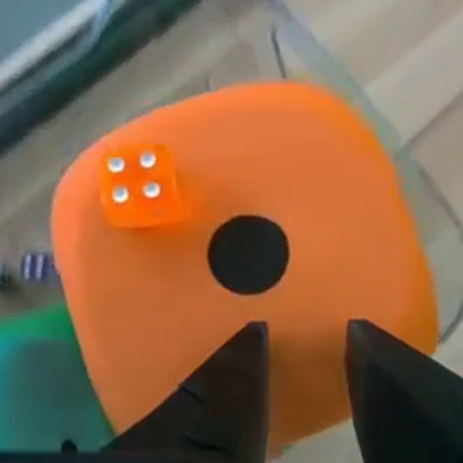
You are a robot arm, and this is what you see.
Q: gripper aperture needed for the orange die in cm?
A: 1.6
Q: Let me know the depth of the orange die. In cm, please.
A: 10.7
